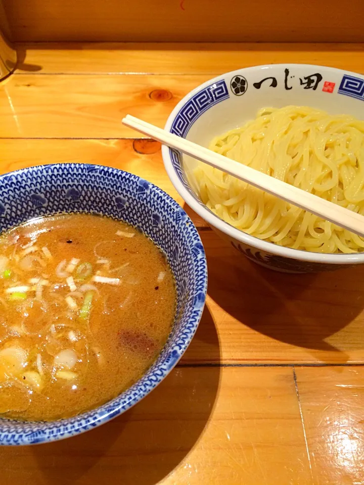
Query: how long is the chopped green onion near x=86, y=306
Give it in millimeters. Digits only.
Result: 17
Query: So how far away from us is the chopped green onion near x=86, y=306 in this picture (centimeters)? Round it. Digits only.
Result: 32
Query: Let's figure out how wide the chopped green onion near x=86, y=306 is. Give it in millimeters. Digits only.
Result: 5
